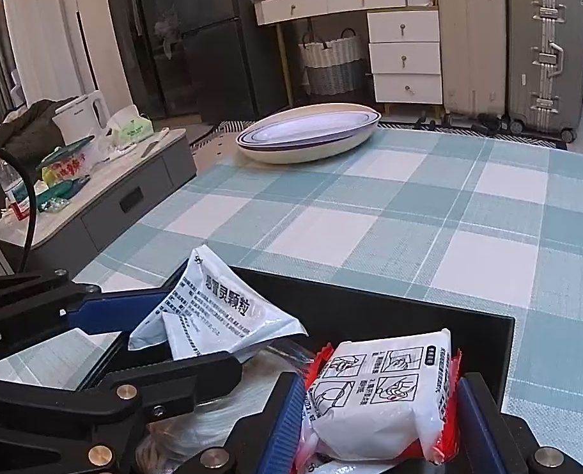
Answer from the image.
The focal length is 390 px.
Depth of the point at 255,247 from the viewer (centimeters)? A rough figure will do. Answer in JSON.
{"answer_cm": 35}

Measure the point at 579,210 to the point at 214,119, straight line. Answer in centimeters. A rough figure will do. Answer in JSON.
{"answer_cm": 244}

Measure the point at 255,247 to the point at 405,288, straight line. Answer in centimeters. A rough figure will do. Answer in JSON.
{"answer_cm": 15}

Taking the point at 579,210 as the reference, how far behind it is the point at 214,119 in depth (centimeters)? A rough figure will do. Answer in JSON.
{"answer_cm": 219}

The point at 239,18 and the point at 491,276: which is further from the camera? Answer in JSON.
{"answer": "point at 239,18"}

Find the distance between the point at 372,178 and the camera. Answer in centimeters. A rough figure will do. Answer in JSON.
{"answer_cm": 42}

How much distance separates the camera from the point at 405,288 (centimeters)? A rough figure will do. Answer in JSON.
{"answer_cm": 27}

